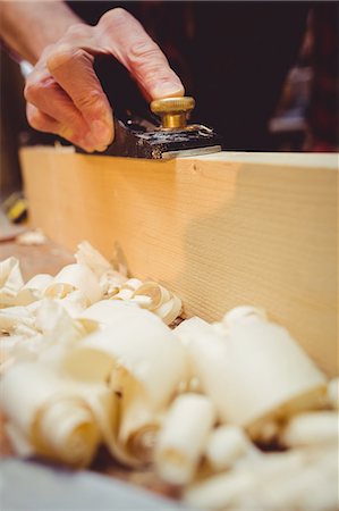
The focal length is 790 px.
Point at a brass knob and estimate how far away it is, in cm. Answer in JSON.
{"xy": [172, 111], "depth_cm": 55.4}
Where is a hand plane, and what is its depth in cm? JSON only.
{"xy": [163, 133], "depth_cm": 55.9}
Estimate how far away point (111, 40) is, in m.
0.627
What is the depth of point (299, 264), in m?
0.460
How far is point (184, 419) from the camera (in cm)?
41.4
